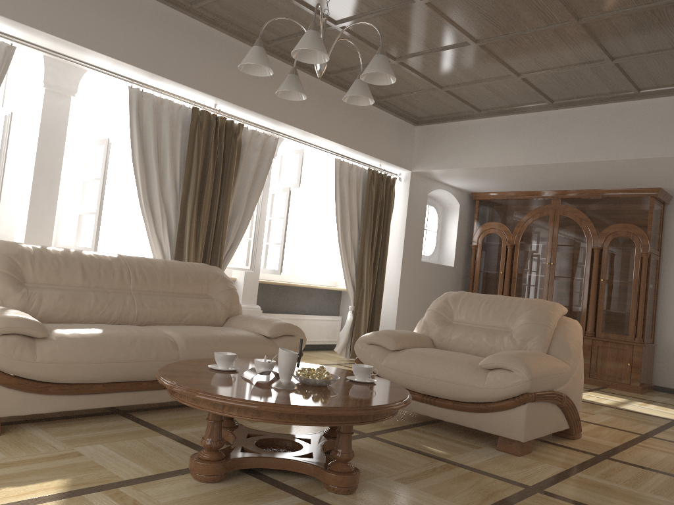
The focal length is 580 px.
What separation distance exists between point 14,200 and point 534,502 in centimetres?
425

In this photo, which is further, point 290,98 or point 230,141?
point 230,141

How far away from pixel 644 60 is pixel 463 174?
8.24 feet

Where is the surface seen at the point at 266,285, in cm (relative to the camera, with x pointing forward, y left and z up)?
(661, 80, -38)

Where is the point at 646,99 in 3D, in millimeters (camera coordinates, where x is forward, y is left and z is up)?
(5401, -2859, 1416)

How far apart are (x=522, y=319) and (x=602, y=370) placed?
341cm

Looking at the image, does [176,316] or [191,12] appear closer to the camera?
[176,316]

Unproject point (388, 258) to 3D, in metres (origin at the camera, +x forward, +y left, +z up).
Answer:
(7.16, -0.63, -0.07)

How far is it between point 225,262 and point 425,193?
306 cm

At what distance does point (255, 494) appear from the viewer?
90.0 inches

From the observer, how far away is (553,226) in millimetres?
7299

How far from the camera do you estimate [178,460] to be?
259cm

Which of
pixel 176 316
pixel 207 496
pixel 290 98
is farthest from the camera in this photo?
pixel 176 316

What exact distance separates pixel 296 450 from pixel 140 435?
31.5 inches

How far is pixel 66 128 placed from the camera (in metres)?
4.52

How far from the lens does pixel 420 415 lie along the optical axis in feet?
13.4

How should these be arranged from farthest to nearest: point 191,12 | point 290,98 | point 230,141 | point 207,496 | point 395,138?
1. point 395,138
2. point 230,141
3. point 191,12
4. point 290,98
5. point 207,496

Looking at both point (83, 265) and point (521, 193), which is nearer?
point (83, 265)

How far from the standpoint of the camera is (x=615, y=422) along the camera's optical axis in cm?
460

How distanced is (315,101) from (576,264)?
375cm

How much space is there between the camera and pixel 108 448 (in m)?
2.66

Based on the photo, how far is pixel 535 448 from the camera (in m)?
3.49

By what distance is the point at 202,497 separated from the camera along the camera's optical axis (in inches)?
86.7
